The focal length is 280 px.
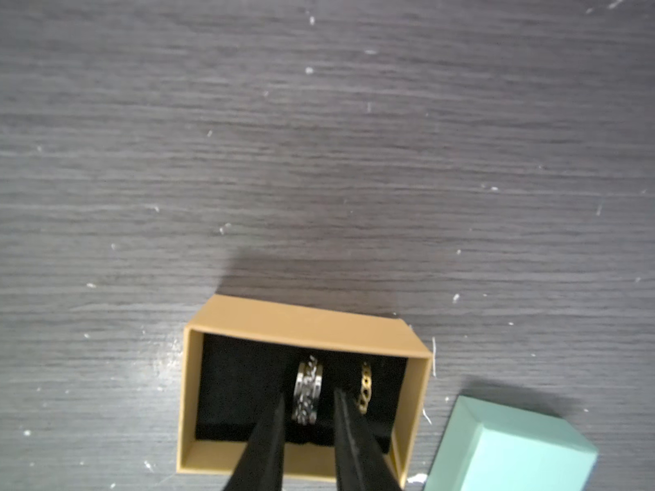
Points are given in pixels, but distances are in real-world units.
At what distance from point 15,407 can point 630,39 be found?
267 millimetres

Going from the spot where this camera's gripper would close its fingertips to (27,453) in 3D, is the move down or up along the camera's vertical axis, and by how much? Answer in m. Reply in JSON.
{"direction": "down", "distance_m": 0.032}

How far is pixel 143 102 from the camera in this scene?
0.09 metres

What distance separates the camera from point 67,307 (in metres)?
0.10

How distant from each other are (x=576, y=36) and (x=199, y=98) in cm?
13.1

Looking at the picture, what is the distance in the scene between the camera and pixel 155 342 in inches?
4.20

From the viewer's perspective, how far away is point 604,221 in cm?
11.0

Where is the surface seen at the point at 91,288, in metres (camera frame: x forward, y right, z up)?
(0.102, -0.091, -0.015)

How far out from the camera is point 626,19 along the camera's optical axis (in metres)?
0.10

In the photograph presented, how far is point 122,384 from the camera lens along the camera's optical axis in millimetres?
109

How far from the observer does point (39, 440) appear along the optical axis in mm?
111

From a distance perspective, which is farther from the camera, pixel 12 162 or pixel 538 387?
pixel 538 387

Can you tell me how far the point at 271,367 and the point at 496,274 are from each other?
9.4 centimetres

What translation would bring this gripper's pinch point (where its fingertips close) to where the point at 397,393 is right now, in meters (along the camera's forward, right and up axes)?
(0.017, 0.031, -0.005)

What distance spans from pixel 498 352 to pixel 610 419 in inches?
2.47

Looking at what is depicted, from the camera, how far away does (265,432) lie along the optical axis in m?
0.07

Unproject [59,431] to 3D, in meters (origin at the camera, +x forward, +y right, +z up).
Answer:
(0.111, -0.114, -0.074)

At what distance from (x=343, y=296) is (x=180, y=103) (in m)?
0.09

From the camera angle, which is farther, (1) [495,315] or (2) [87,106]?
(1) [495,315]

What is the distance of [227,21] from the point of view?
9.0 cm

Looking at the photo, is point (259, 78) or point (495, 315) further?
point (495, 315)

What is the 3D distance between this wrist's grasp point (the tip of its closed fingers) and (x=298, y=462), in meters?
0.03

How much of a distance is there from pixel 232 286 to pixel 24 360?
0.09 m

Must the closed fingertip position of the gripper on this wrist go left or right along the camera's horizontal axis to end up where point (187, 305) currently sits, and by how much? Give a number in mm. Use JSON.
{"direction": "left", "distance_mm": 52}

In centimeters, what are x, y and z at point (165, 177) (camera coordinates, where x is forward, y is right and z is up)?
(9.7, -5.9, 2.3)
